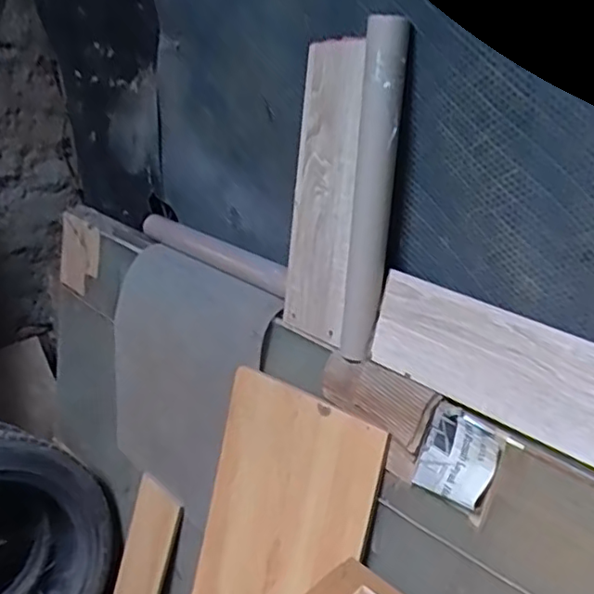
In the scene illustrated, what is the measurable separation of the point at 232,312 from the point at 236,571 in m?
0.55

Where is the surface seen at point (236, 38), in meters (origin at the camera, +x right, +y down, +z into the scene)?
(-0.107, -0.462, 1.154)

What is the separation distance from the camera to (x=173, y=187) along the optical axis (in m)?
1.43

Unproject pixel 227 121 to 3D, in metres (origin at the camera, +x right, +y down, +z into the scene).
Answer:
(-0.138, -0.352, 1.286)

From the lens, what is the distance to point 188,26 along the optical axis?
4.166 feet

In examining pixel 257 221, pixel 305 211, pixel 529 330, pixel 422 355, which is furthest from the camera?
pixel 257 221

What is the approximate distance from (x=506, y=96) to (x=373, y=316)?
0.38m

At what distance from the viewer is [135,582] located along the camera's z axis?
1.48 metres

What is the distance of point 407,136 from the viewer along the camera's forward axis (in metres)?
0.94

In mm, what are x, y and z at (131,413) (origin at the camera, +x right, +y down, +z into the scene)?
(-409, 290, 1547)

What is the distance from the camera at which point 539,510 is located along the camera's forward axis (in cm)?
81.7

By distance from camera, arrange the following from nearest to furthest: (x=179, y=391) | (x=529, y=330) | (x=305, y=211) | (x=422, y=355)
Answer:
(x=529, y=330) < (x=422, y=355) < (x=305, y=211) < (x=179, y=391)

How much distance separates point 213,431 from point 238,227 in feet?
1.69

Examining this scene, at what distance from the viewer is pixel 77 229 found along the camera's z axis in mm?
1640

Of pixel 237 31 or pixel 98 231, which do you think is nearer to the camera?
pixel 237 31

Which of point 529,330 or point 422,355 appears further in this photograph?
point 422,355

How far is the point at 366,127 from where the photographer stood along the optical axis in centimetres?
91.0

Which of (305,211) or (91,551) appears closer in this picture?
(305,211)

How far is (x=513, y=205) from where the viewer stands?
0.82 m

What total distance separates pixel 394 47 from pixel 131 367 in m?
0.99

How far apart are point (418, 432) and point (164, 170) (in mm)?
845

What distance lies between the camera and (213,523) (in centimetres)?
123.9

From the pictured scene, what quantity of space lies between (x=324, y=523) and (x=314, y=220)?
52.7 centimetres
